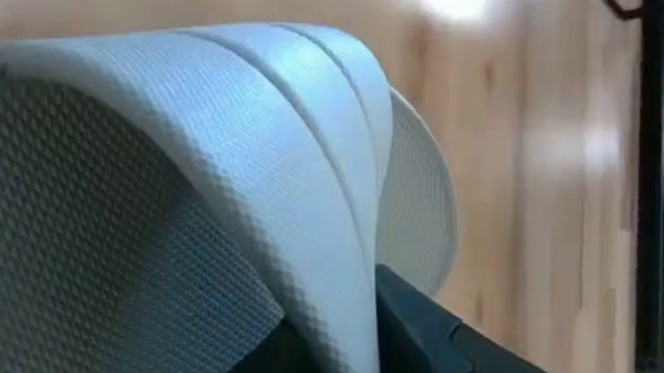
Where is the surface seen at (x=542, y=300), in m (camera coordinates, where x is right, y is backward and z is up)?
(0.149, -0.329, -0.081)

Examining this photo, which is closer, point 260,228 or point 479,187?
point 260,228

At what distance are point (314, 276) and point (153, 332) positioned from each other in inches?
2.63

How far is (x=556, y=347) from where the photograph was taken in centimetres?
34.4

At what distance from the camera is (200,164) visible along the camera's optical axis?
0.065m

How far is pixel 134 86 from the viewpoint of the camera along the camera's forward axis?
0.220ft

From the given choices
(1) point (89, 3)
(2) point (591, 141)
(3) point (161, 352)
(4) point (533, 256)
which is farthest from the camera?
(2) point (591, 141)

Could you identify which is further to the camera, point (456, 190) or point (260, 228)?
point (456, 190)

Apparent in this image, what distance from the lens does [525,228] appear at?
31.4 centimetres

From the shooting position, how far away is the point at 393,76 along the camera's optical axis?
0.754 ft

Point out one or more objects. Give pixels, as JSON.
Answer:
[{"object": "light grey slide", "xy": [196, 205]}]

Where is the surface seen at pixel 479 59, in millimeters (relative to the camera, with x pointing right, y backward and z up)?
(87, -281, 75)

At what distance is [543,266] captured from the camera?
33.2 centimetres

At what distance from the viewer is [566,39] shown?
0.365 meters

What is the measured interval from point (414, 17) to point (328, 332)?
209 millimetres

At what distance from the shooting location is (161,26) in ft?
0.504

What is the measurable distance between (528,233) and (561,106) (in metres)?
0.108
